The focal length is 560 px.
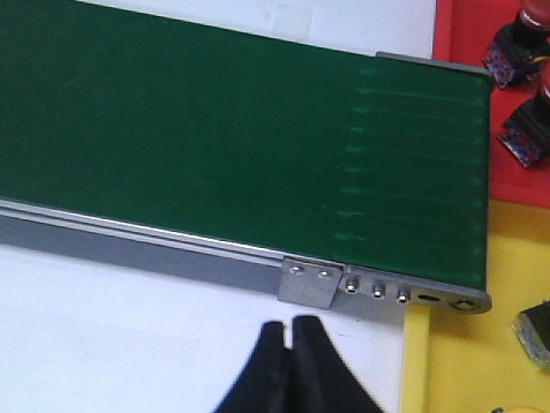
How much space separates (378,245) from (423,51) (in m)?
0.229

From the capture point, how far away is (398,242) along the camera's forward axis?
0.309 m

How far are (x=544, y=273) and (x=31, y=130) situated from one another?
0.336 m

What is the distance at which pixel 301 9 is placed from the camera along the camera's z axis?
1.595ft

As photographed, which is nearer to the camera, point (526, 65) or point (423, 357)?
point (423, 357)

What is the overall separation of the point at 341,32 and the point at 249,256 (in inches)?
9.75

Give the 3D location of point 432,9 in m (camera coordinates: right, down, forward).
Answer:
(0.137, -0.171, 0.489)

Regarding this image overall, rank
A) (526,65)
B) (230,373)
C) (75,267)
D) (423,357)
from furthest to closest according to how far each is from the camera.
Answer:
(526,65)
(75,267)
(230,373)
(423,357)

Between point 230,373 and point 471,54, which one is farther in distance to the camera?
point 471,54

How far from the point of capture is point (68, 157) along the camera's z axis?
32.9cm

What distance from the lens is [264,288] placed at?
0.370m

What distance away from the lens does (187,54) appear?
14.44 inches

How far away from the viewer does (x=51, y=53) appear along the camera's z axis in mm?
364

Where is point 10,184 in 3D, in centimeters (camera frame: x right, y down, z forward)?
(-14.6, -1.2, 32.0)

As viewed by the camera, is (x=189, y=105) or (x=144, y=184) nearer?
(x=144, y=184)

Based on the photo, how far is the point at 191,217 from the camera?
12.34 inches

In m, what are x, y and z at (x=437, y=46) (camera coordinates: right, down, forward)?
(0.123, -0.120, 0.425)

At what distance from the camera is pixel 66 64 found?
14.19 inches

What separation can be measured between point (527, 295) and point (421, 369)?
0.103 m

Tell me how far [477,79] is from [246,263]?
0.635 ft

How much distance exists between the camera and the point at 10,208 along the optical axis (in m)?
0.319

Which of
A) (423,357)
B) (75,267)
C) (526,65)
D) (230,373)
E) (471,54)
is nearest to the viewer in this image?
(423,357)

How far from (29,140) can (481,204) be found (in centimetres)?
26.3
